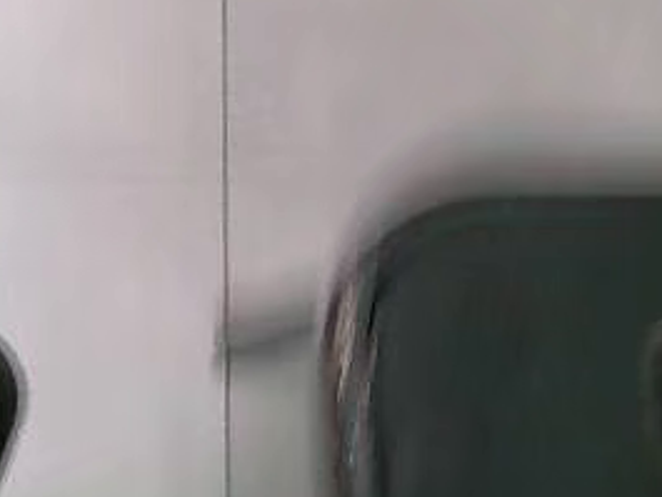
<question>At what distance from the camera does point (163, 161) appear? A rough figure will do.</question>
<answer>Approximately 67 centimetres.</answer>
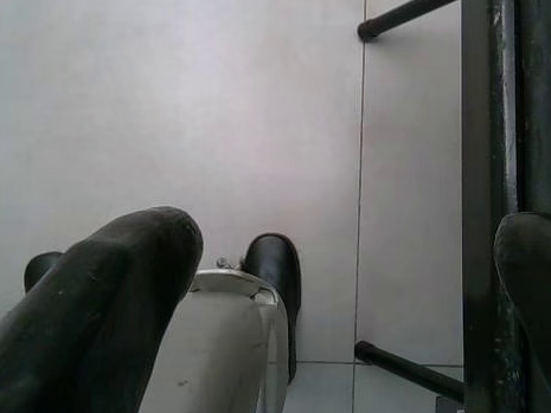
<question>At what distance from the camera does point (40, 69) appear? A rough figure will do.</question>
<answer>Approximately 64 centimetres.</answer>
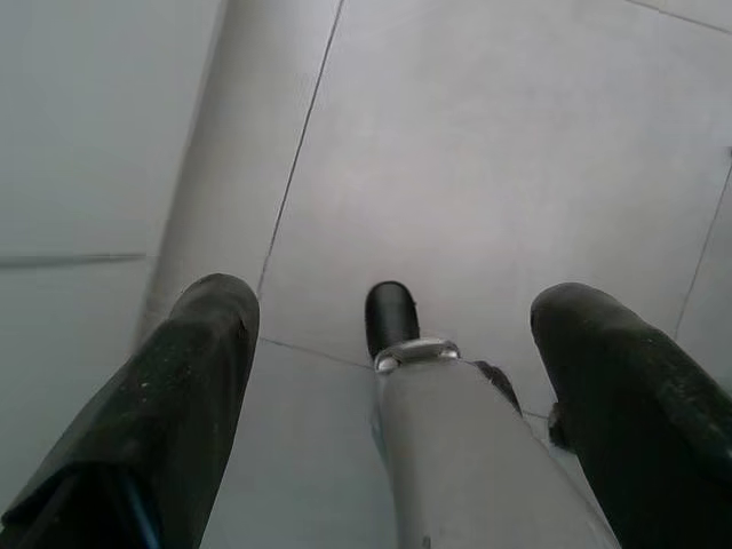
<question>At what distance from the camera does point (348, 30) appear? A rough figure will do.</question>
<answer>Approximately 60 centimetres.</answer>
